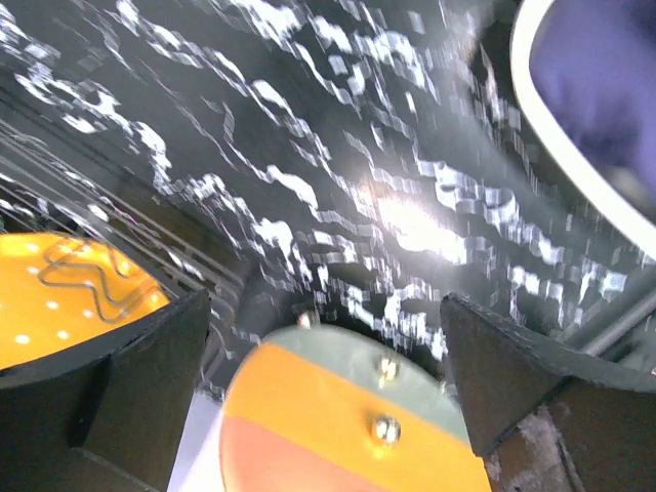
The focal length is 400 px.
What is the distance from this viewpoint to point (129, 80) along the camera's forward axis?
362mm

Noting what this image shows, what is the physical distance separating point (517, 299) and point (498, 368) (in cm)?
31.9

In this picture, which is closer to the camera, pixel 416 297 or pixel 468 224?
pixel 468 224

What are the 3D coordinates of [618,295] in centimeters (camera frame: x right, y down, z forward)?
(27.1, 4.3, 37.0)

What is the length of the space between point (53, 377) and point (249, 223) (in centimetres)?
33.3

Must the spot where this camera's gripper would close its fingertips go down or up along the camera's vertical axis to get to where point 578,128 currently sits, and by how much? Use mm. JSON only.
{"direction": "up", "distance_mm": 100}

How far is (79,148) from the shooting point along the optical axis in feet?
1.291

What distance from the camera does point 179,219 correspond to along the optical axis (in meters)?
0.406

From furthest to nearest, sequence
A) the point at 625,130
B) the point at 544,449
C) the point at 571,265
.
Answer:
1. the point at 571,265
2. the point at 625,130
3. the point at 544,449

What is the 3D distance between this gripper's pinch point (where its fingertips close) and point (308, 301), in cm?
27.4

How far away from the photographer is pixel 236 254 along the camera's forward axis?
1.351ft

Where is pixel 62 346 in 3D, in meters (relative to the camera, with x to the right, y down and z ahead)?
(-0.228, 0.083, 0.336)

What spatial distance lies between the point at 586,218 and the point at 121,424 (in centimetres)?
38.3

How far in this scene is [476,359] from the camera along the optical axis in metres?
0.115

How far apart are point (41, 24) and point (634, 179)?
0.495m

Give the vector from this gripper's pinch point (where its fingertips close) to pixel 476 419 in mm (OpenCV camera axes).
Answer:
(44, 30, -35)

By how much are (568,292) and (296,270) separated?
26.3 centimetres

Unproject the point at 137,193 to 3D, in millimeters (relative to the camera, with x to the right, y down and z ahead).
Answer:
(-194, -57, 403)

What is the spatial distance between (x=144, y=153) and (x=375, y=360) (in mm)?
298

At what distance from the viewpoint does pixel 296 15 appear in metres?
0.323

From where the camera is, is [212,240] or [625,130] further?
[212,240]

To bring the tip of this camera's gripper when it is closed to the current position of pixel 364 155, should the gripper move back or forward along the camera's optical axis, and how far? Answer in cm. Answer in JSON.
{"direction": "forward", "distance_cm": 20.7}

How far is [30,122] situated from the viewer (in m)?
0.391

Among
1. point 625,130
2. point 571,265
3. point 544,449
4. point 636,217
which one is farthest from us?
point 571,265

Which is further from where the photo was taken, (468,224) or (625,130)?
(468,224)

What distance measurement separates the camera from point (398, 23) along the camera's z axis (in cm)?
31.4

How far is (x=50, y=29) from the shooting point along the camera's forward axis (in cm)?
35.6
